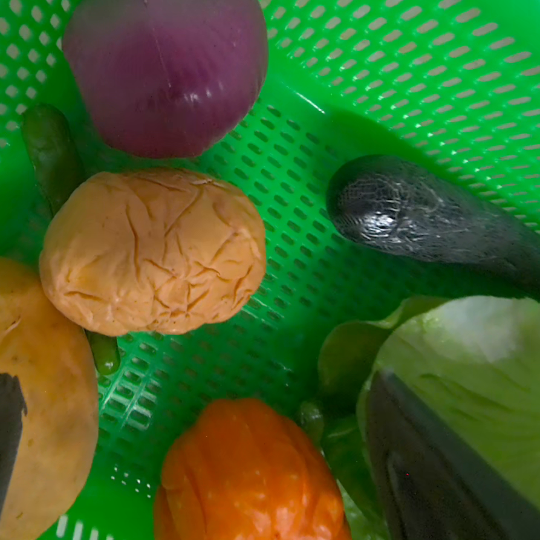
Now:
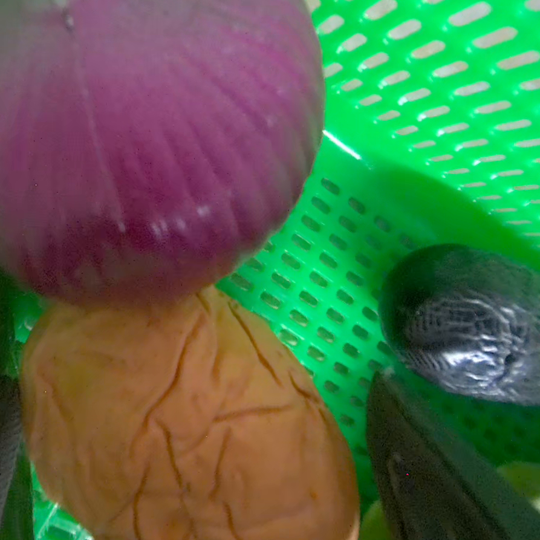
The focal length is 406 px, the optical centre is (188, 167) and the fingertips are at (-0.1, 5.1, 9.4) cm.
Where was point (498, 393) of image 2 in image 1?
[396, 241]
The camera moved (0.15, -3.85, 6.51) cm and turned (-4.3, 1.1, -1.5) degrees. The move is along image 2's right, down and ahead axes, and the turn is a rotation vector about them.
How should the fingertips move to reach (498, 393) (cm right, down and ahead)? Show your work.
Same point in image 1: (396, 241)
Lens distortion: small
Without the rotation = (396, 241) rotated by (4.3, -1.1, 1.5) degrees = (382, 215)
Parallax in y = 215 - 393 = -178 px
Pixels from centre = 215 - 167 = 48 px
Depth = (focal length * move down - pixels from centre * move ahead) / parallax = (406 * (-3.85) - 48 * 6.51) / (-178) = (-1563.1 - 312.48) / (-178) = -1875.58 / (-178) = 10.5 cm
Right of the camera: about 8.0 cm
Down from the camera: about 5.5 cm
From the fingertips = (right, down, depth) - fingertips = (8.0, 5.5, 10.5) - (-0.1, 5.1, 9.4) = (8.1, 0.4, 1.1) cm
If I closed now, would that point be between the fingertips? no
